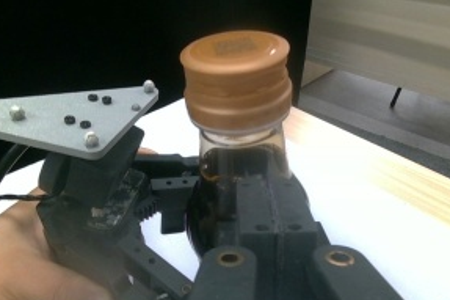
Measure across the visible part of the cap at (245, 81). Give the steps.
True span ≈ 3.8 cm
Edges: (185, 87), (289, 77)
Apparent span = √((289 − 185)² + (87 − 77)²) = 104 px
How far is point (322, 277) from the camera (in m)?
0.066
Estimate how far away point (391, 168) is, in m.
0.451
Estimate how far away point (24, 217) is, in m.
0.193
